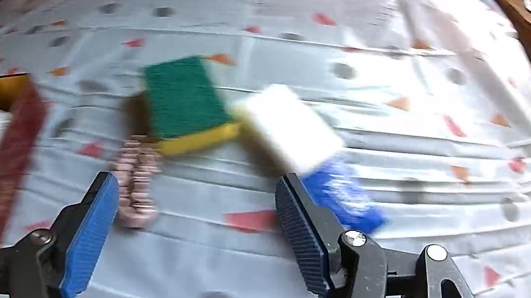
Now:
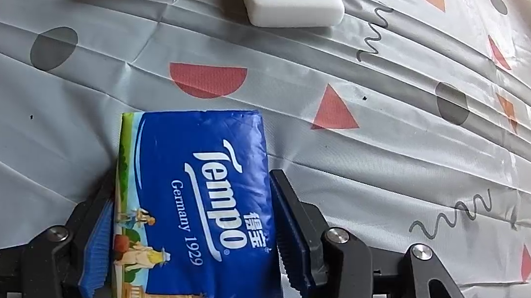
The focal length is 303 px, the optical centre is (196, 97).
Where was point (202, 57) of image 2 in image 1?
[246, 205]
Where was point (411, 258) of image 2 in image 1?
on the gripper
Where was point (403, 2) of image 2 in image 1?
[375, 118]
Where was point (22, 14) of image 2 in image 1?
hidden
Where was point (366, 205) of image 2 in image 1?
hidden
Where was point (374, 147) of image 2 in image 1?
hidden
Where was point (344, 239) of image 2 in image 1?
on the gripper
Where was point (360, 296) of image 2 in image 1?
on the gripper
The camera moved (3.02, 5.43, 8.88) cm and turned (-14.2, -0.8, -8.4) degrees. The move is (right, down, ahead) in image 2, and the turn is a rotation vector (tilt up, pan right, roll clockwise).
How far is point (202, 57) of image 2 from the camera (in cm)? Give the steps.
Match in image 1: (246, 205)
Lens distortion: too large to triangulate
Estimated depth: about 15.5 cm
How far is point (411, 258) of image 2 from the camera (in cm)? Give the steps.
Match in image 1: it moves with the camera, so can't triangulate
Estimated depth: about 6.0 cm
